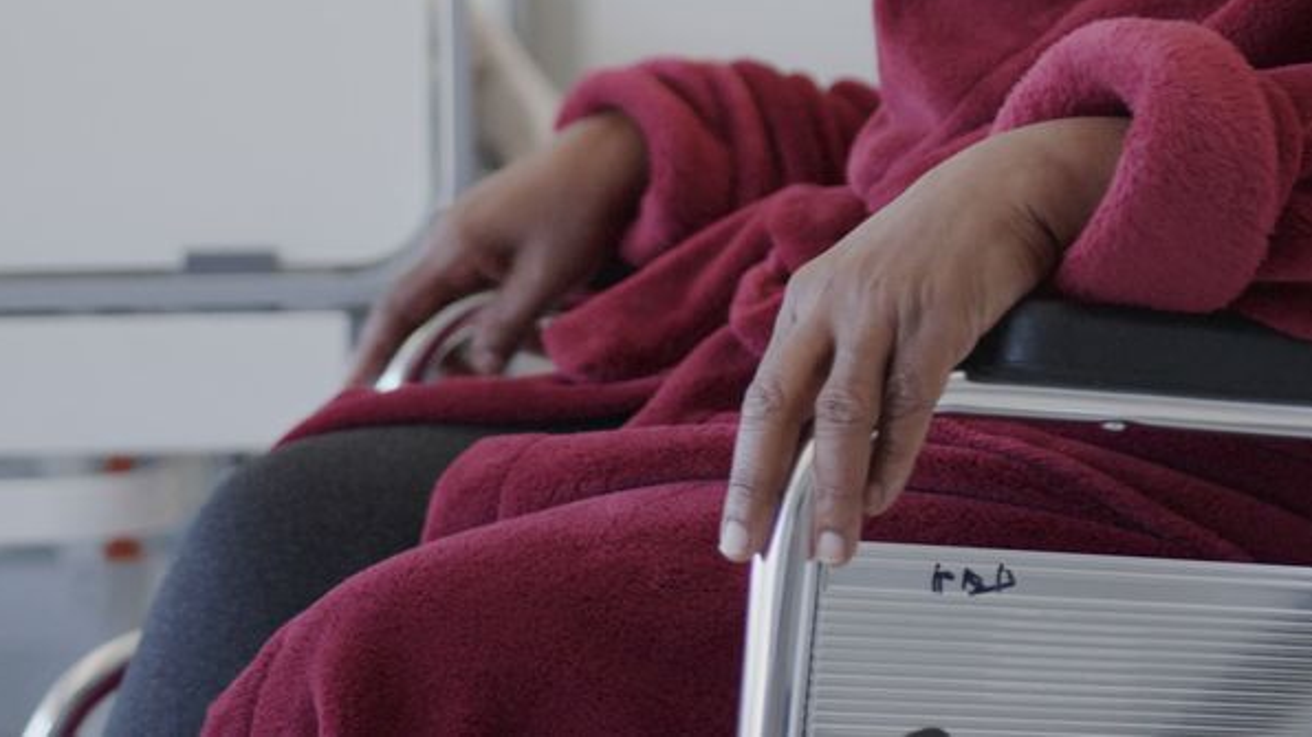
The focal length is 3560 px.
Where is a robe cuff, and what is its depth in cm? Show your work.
Location: (1167, 161)
Endpoints: (1125, 20), (1214, 309)
Size in the image = sqrt((1214 - 1125)^2 + (309 - 20)^2) = 302 px
Actual size ≈ 11.8 cm
Distance from the camera = focal length * actual size / size in the image = 3560 * 11.8 / 302 = 139.1 cm
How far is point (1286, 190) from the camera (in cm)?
140.4
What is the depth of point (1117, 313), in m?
1.396
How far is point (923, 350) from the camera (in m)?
1.374
